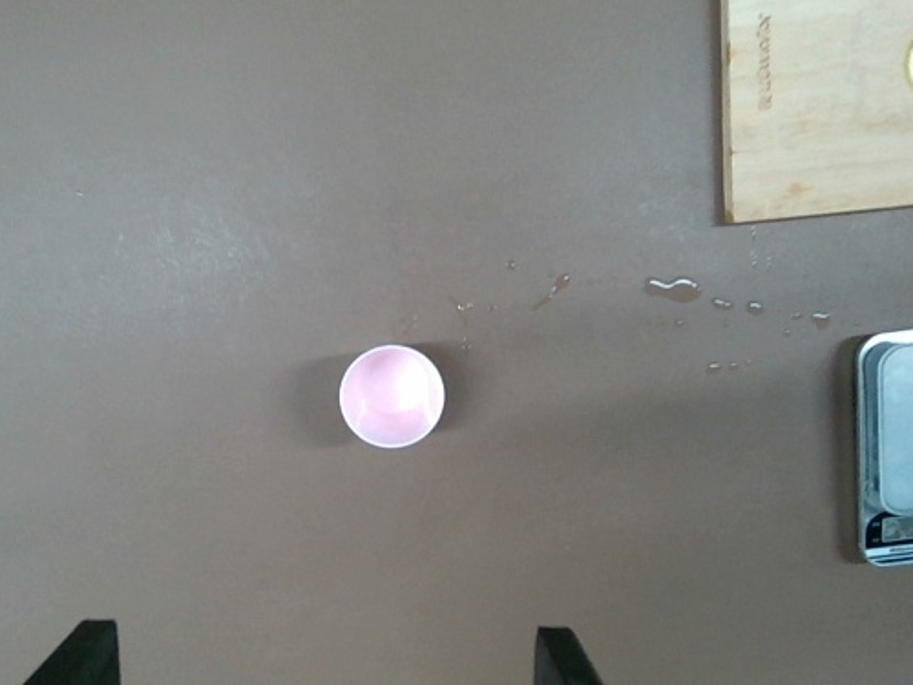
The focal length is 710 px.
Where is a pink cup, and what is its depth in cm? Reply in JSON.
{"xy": [393, 389], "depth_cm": 60.2}
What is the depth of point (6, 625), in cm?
64.3
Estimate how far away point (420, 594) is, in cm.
63.6
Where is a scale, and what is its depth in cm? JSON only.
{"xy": [904, 368], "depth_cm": 56.0}
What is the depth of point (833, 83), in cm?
54.8
